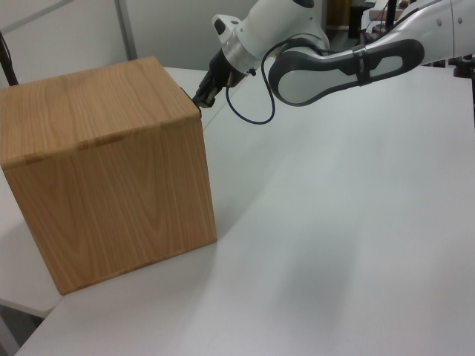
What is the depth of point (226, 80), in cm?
92.2
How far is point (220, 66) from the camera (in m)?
0.907
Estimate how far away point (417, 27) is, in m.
0.733
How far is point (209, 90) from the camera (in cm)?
94.4
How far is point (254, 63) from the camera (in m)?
0.878
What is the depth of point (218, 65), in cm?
91.0
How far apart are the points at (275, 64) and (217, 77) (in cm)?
16.7
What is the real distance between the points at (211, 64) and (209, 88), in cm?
5.0
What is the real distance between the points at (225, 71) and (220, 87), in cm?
4.3
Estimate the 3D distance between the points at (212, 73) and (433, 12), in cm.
41.8
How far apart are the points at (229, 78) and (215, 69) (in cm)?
3.4
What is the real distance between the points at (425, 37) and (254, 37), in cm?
29.3
